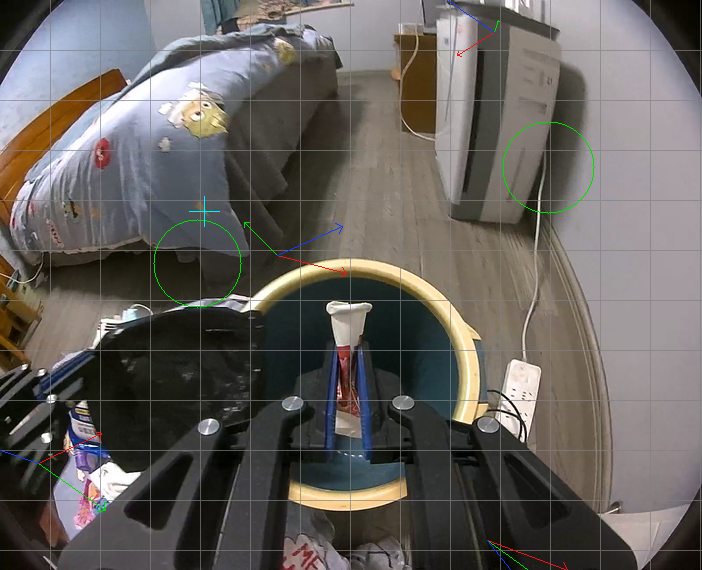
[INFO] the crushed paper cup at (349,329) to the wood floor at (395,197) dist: 761 millimeters
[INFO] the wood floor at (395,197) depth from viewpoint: 800 millimeters
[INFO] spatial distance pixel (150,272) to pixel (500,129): 1098 millimeters
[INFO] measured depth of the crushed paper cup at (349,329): 115 millimeters
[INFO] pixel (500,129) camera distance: 470 millimeters
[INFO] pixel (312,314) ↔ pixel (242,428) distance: 276 millimeters
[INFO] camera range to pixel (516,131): 462 millimeters
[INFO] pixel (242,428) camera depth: 70 millimeters
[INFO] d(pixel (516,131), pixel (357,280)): 546 millimeters
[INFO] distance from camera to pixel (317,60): 992 millimeters
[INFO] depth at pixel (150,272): 735 millimeters
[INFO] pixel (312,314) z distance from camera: 345 millimeters
